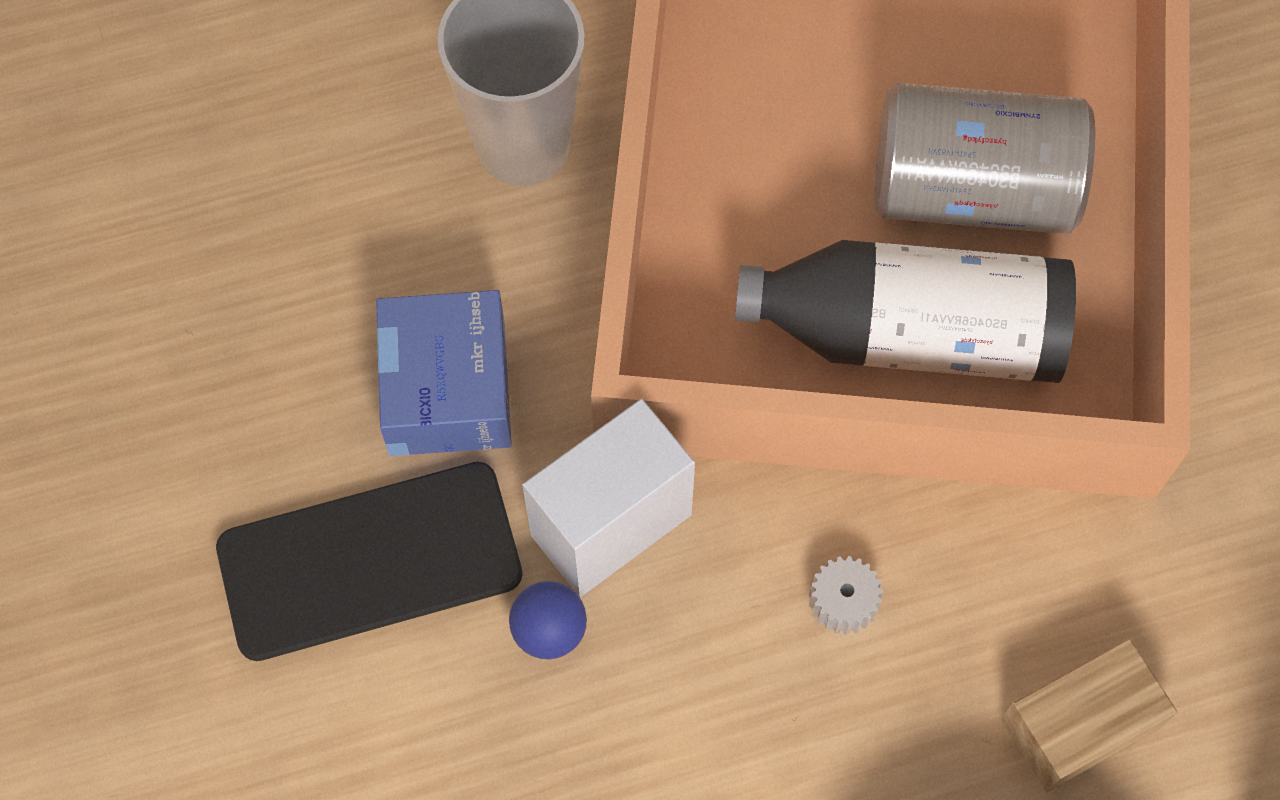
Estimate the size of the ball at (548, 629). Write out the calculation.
True size ~ 3.9 cm
Endpoints: (548, 581), (548, 658)
Apparent size = 658 - 581 = 77 px
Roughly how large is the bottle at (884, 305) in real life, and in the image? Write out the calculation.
True size ~ 17.5 cm
Endpoints: (737, 292), (1073, 322)
Apparent size = sqrt((1073 - 737)**2 + (322 - 292)**2) = 337 px
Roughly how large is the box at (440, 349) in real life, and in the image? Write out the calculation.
True size ~ 8.3 cm
Endpoints: (437, 294), (446, 451)
Apparent size = sqrt((446 - 437)**2 + (451 - 294)**2) = 157 px
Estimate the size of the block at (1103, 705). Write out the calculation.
True size ~ 7.6 cm
Endpoints: (1021, 752), (1154, 677)
Apparent size = sqrt((1154 - 1021)**2 + (752 - 677)**2) = 153 px
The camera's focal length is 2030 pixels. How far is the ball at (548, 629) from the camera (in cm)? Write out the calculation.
Depth = focal length * true size / apparent size = 2030 * 3.9 / 77 = 102.8 cm
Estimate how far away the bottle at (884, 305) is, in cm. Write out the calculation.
Depth = focal length * true size / apparent size = 2030 * 17.5 / 337 = 105.4 cm
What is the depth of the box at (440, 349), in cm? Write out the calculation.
Depth = focal length * true size / apparent size = 2030 * 8.3 / 157 = 107.3 cm
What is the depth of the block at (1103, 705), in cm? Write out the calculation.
Depth = focal length * true size / apparent size = 2030 * 7.6 / 153 = 100.8 cm
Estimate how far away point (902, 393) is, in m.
1.100
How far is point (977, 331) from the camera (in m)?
1.051
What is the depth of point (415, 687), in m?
1.044
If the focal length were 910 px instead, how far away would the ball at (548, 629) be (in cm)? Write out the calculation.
Depth = focal length * true size / apparent size = 910 * 3.9 / 77 = 46.1 cm
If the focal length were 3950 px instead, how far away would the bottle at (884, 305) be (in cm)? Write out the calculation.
Depth = focal length * true size / apparent size = 3950 * 17.5 / 337 = 205.1 cm
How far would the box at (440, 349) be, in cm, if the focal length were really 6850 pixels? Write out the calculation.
Depth = focal length * true size / apparent size = 6850 * 8.3 / 157 = 362.1 cm
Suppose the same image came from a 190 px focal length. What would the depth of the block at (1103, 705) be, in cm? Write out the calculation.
Depth = focal length * true size / apparent size = 190 * 7.6 / 153 = 9.4 cm
